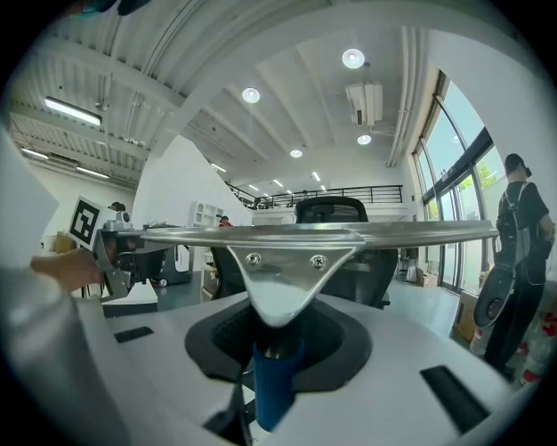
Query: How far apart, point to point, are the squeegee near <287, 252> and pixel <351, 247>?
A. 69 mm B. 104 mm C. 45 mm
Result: C
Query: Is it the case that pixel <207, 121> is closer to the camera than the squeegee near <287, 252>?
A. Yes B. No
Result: B
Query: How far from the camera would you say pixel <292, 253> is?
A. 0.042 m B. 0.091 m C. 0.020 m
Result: B
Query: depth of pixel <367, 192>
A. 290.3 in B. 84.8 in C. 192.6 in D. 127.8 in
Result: C
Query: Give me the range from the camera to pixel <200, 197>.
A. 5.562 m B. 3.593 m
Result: B
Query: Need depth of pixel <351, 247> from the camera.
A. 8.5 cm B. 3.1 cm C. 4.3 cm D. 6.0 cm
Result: A
